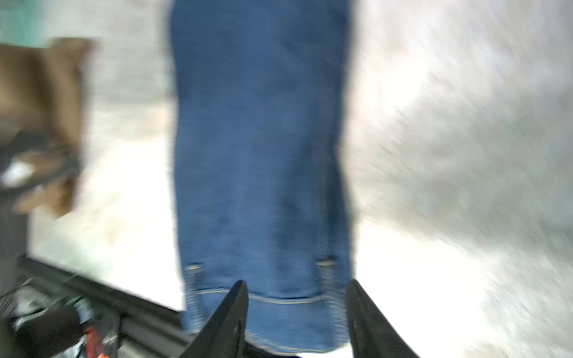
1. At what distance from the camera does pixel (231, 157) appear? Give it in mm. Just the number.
212
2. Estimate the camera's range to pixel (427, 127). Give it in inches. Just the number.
7.1
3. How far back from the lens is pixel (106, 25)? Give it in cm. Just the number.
39.8
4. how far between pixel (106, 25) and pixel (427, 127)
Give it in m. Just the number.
0.584
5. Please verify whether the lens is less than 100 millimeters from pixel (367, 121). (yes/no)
No.
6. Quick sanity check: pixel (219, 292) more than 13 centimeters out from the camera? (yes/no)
Yes.
